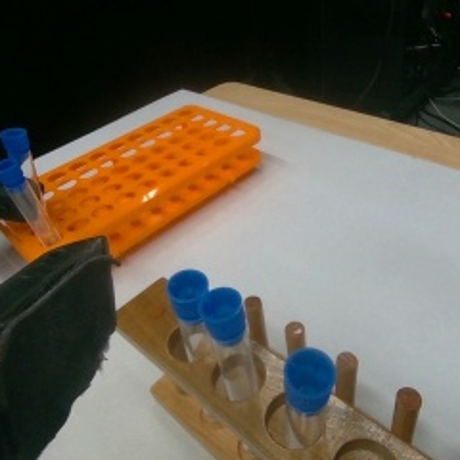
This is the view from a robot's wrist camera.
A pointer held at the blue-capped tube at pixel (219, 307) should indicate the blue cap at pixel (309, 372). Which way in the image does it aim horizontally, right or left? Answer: Right.
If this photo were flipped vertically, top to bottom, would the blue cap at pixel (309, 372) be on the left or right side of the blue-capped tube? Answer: Right.
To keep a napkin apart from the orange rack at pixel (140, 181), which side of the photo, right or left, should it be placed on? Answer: Right.
